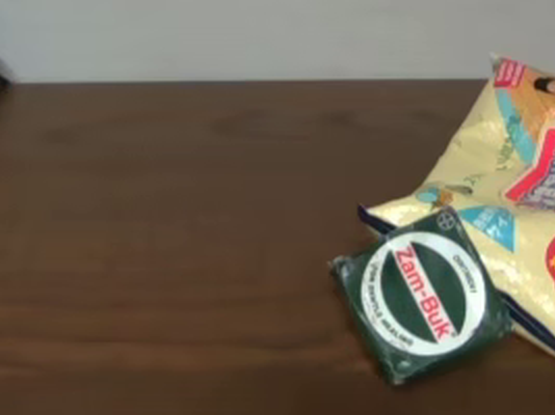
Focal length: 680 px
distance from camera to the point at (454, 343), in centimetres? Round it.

31 cm

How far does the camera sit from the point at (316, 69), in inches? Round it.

24 in

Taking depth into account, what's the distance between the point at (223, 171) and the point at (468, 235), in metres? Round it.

0.20 m

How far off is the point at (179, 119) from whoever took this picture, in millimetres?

543 mm

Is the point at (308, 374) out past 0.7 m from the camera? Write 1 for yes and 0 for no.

0

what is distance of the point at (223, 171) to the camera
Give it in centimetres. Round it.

48 cm

